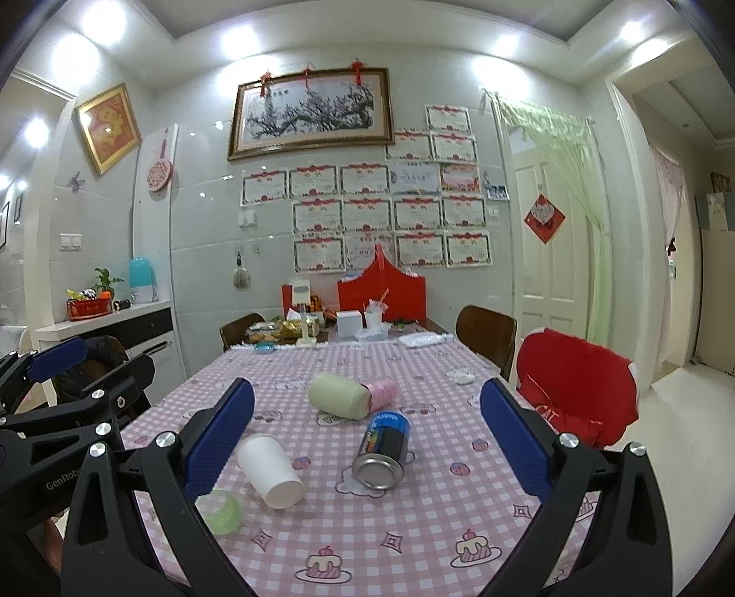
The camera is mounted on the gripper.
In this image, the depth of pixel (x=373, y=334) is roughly 3.3 ft.
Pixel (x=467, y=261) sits 4.9 ft from the camera.
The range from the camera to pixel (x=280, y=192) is 4.6 ft.
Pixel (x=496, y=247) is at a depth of 4.8 ft.
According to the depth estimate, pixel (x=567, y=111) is 4.5 ft from the camera.
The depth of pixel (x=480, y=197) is 4.7 ft.
